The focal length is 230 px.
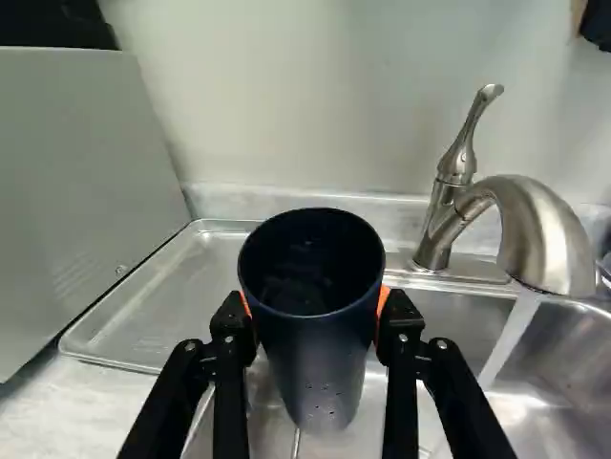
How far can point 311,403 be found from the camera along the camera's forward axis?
0.431 feet

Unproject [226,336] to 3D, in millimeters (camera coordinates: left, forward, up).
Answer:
(46, 120, -52)

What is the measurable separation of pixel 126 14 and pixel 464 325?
77.2cm

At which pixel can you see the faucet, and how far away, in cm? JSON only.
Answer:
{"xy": [544, 234], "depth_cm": 14.2}

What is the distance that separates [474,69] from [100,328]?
645 mm

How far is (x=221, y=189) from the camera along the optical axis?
1.610ft

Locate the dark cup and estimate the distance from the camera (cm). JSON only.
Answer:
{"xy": [319, 354], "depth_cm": 10.0}

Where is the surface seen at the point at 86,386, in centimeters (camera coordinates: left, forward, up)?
(25.7, 24.8, -16.8)

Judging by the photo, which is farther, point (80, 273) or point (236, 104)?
point (236, 104)

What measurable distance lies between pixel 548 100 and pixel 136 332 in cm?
68.3

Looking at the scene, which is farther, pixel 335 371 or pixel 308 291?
pixel 308 291

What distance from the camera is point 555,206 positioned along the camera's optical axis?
0.149m

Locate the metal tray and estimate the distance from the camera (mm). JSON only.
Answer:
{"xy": [153, 305], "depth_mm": 350}

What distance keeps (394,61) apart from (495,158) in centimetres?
23.3

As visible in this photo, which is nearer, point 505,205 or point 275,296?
point 275,296

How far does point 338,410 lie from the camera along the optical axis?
0.143 m

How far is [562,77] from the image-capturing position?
0.314 metres

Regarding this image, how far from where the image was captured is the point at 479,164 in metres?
0.397

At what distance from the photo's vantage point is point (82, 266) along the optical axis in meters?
0.294

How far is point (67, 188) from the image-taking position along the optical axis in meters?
0.270
